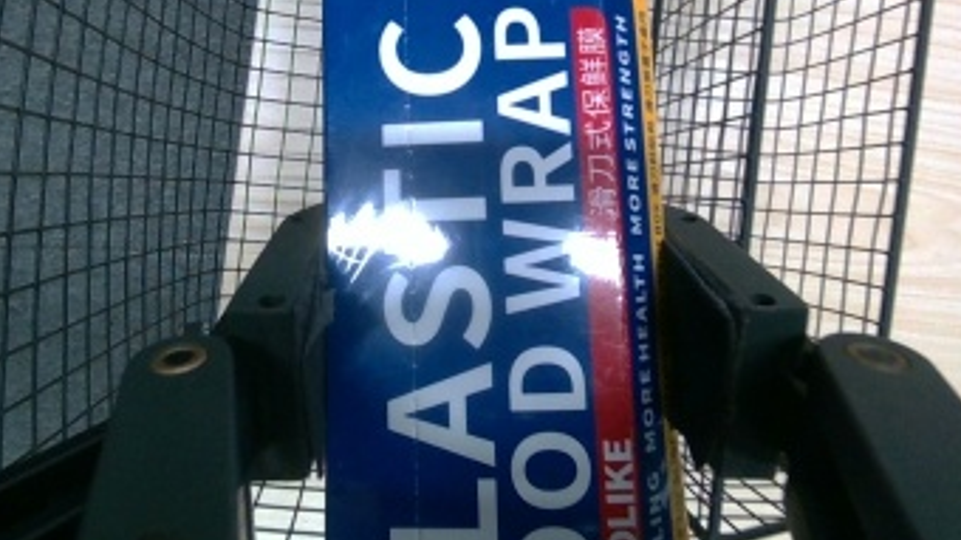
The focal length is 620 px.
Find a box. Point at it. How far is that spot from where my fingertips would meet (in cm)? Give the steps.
Where the fingertips would meet: at (482, 250), depth ~ 11.4 cm
Box: at (481, 221), depth ~ 8.5 cm
Forward = object depth - fingertip depth = 8.5 - 11.4 = -2.9 cm
Right of the fingertips ~ -0.2 cm
Down from the fingertips ~ -0.6 cm
Straight-line distance = sqrt(forward**2 + right**2 + down**2) = sqrt((-2.9)**2 + (-0.2)**2 + (-0.6)**2) = 3.0 cm
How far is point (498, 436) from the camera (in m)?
0.080
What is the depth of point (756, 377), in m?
0.070
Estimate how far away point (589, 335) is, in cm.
8.2
